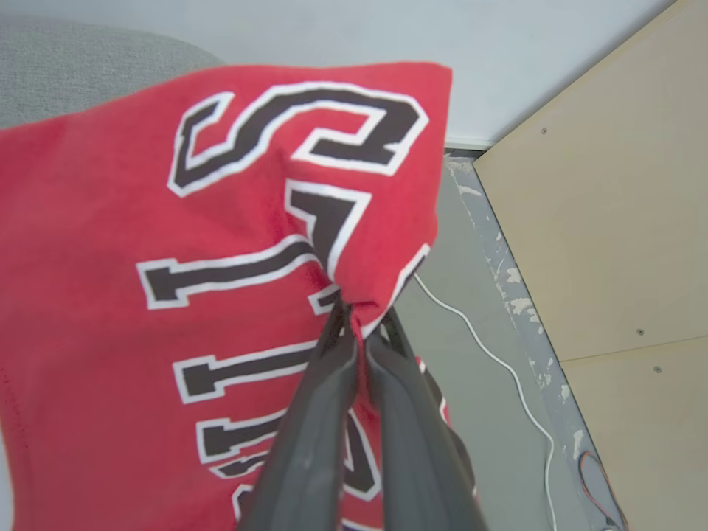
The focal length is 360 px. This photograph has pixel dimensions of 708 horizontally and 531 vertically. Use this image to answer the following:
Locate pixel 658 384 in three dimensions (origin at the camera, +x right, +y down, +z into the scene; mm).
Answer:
(513, 199, 554)

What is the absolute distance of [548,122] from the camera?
71.6cm

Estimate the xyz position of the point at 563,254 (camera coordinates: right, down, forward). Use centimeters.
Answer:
(41.4, -2.4, 69.4)

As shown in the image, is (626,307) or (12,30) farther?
(626,307)

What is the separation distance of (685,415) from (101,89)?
0.841 meters

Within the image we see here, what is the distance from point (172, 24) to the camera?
45.0 centimetres

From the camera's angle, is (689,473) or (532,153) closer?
(689,473)

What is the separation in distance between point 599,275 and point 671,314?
0.423 feet

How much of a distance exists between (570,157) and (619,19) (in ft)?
0.727

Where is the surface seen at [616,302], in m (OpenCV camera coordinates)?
(0.468, 0.065, 0.610)

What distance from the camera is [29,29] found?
10.61 inches

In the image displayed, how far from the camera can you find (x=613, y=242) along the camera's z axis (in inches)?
23.96

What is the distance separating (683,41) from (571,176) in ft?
0.801

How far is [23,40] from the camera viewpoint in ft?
0.866

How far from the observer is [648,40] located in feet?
1.810

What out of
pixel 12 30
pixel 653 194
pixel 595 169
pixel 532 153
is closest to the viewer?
pixel 12 30

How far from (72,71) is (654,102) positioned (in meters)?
0.746

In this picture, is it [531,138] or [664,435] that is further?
[531,138]

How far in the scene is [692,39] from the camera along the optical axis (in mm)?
500

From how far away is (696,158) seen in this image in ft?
1.654

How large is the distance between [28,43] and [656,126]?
76.8 cm

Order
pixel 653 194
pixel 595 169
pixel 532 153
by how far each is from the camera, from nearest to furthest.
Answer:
pixel 653 194, pixel 595 169, pixel 532 153

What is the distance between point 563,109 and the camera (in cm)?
68.6
